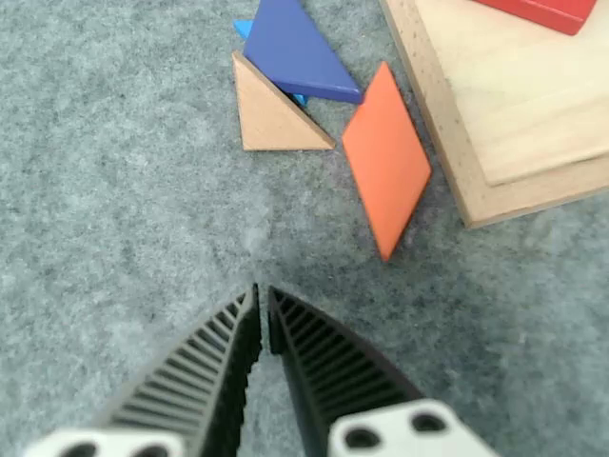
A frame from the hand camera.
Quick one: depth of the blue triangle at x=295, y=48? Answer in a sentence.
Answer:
By my estimate, the blue triangle at x=295, y=48 is 6.2 in from the camera.
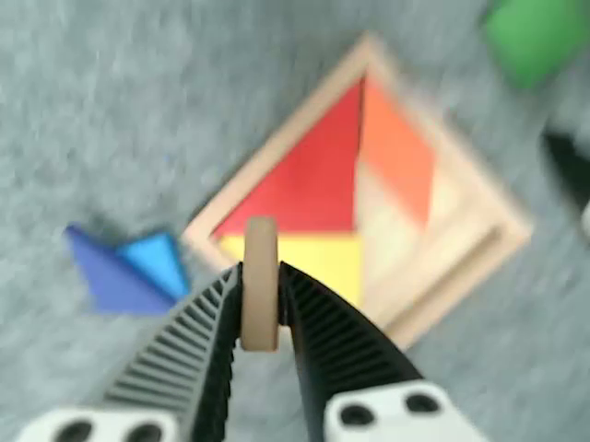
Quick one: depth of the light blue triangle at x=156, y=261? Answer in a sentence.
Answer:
By my estimate, the light blue triangle at x=156, y=261 is 7.9 in from the camera.
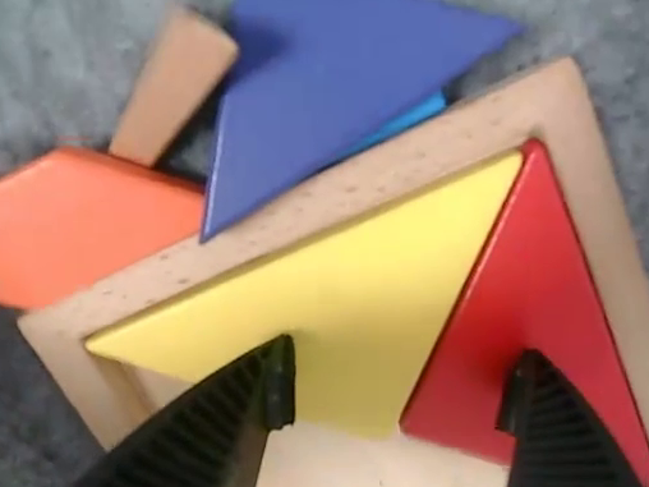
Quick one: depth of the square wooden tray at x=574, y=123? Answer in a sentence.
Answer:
By my estimate, the square wooden tray at x=574, y=123 is 4.5 in from the camera.
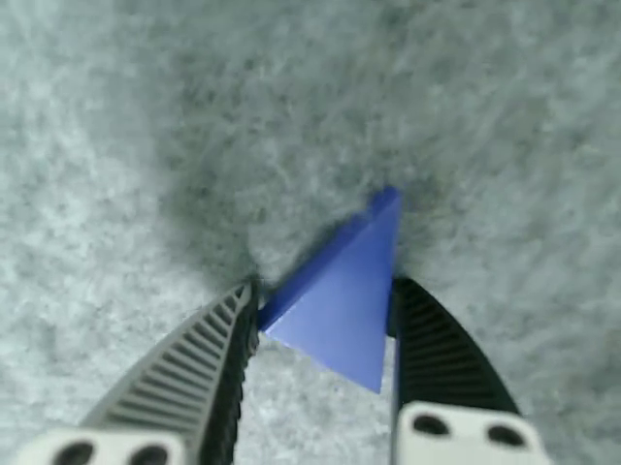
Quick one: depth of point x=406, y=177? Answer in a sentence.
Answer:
By my estimate, point x=406, y=177 is 4.6 in from the camera.
